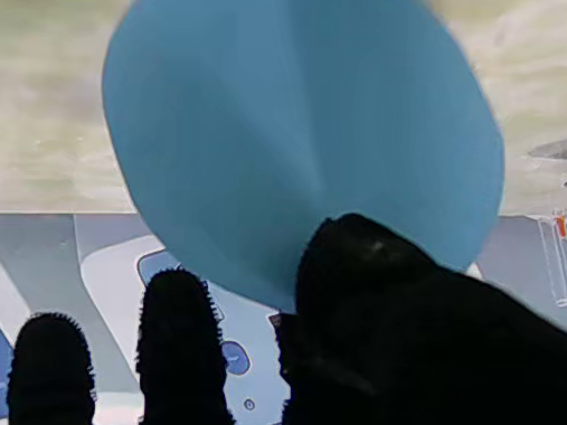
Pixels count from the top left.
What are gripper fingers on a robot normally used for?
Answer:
Grasping and holding objects
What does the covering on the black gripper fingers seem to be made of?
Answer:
It seems to be made of a fuzzy, dark fabric.
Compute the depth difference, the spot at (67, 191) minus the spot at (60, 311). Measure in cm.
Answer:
-8.1 centimeters.
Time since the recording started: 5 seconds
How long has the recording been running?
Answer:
5 seconds
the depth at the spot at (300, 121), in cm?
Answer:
11.1 centimeters.
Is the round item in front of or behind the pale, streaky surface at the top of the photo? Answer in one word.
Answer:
Front
